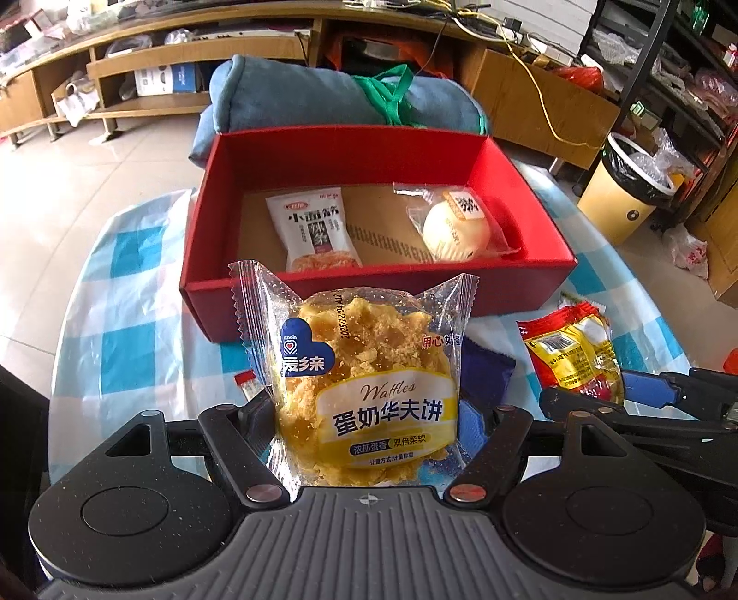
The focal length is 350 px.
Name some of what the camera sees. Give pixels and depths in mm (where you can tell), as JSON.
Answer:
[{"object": "red box", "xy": [323, 279], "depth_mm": 195}, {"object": "clear-wrapped waffle pack", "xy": [365, 383]}, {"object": "wrapped round bun", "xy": [457, 231], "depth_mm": 269}, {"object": "white spicy-strip packet", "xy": [316, 229], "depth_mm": 278}]

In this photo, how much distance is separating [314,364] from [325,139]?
26.2cm

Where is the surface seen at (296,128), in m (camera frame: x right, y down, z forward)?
(-0.067, -0.170, 0.283)

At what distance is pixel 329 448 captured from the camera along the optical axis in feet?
0.356

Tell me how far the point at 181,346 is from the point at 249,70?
287 mm

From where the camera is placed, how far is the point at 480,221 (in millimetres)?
276

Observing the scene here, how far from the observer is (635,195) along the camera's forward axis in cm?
67.7

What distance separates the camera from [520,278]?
0.234m

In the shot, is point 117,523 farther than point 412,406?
No

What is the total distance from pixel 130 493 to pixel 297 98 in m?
0.358

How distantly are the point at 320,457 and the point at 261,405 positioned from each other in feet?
0.089

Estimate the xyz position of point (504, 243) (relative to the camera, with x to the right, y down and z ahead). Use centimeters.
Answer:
(11.8, -6.0, 28.2)

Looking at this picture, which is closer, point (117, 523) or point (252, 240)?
point (117, 523)

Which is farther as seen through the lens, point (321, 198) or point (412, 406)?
point (321, 198)

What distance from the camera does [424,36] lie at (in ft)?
2.210

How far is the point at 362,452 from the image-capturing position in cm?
11.1

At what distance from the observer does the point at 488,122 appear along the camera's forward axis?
39.7cm

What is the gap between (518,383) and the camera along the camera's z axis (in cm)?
24.9
